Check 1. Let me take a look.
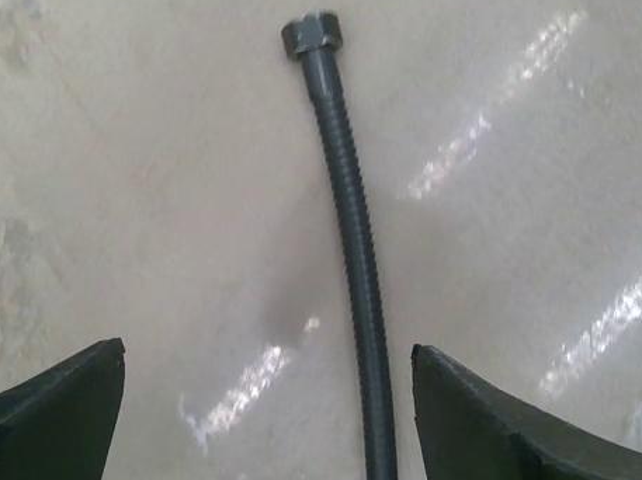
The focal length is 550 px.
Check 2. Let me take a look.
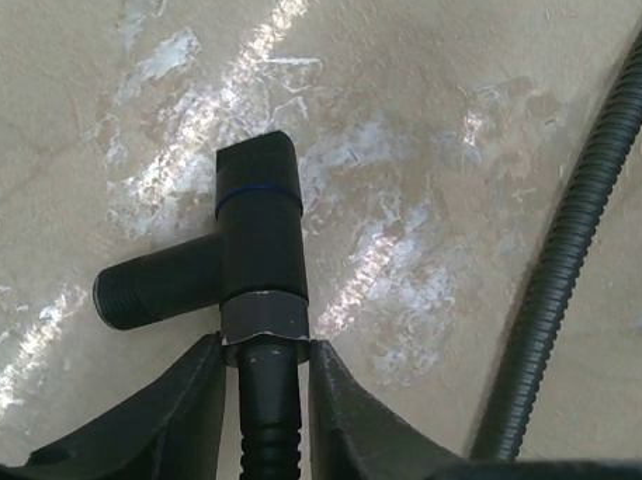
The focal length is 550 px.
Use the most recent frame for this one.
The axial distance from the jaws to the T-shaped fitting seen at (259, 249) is two centimetres.
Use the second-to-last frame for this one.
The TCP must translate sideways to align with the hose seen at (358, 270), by three centimetres to the right.
